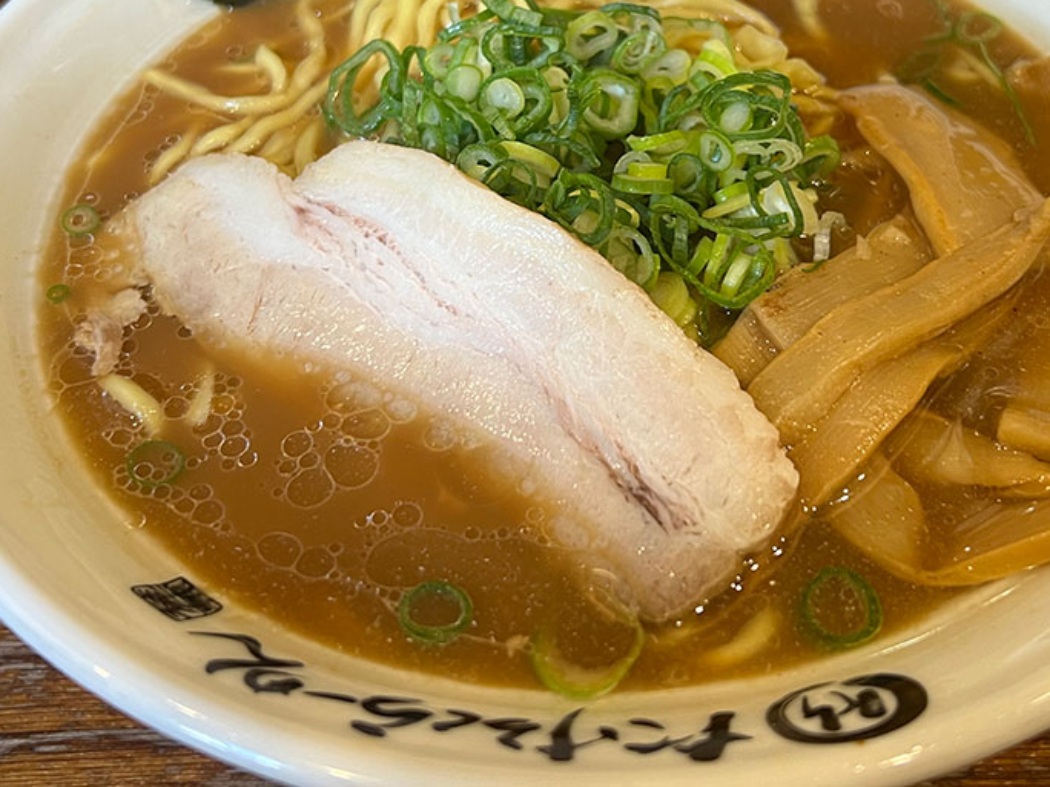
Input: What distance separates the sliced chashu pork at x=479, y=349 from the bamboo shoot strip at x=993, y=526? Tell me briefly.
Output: It's about 3.0 inches.
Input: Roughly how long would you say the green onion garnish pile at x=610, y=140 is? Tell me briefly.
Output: That's around 3.0 inches.
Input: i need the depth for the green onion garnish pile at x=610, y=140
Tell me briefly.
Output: Somewhere near 10.9 inches.
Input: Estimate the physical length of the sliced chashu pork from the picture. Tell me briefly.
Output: Around 3.9 inches, longest side.
